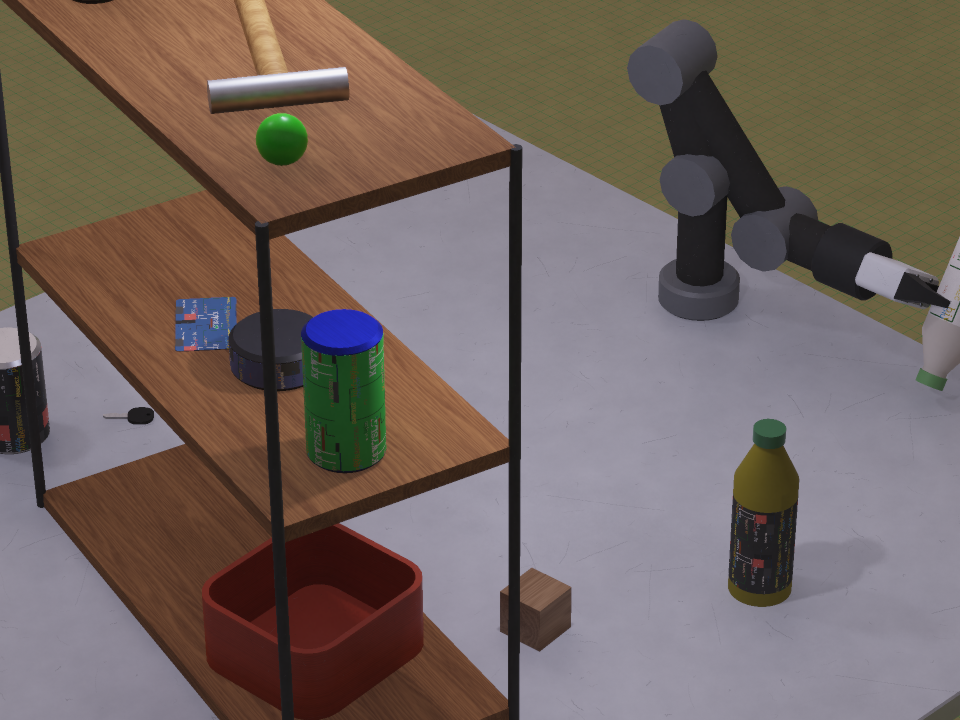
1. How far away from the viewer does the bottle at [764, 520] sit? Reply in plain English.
Looks like 2.57 m.
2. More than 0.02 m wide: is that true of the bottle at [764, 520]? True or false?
True.
